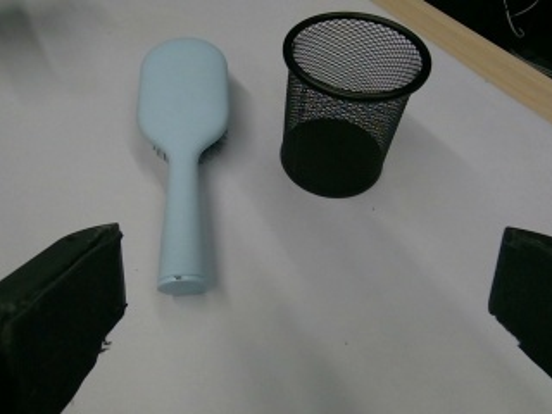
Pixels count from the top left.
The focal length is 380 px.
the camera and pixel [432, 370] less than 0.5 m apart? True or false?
True
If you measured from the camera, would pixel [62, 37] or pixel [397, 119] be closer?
pixel [397, 119]
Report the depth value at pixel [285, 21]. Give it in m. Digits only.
0.422
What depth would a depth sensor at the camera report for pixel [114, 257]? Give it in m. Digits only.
0.082
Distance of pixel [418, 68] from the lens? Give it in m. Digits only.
0.236
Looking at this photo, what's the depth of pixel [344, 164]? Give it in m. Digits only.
0.262
